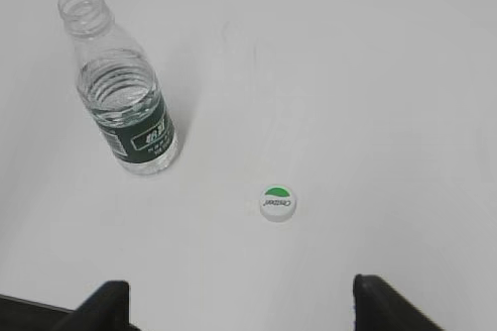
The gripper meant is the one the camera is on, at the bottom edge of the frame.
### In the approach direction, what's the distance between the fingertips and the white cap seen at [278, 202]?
0.286 meters ahead.

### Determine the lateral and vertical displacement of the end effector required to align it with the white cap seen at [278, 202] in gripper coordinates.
Go 0.037 meters to the right and 0.093 meters down.

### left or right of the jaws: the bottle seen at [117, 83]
Left, I think.

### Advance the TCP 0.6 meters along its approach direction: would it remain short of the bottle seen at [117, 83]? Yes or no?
No

